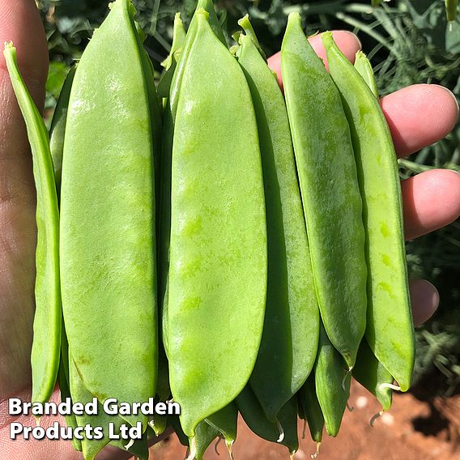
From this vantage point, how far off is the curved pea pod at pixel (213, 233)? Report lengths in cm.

Close to 18.2 centimeters.

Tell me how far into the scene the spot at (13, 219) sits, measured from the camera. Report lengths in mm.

Its depth is about 212 millimeters.

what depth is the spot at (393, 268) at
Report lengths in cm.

19.0 centimeters.

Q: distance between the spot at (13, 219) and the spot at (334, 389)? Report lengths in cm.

Roughly 10.1 centimeters.

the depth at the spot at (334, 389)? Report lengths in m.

Around 0.190 meters.

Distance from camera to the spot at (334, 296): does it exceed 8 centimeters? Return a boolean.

True

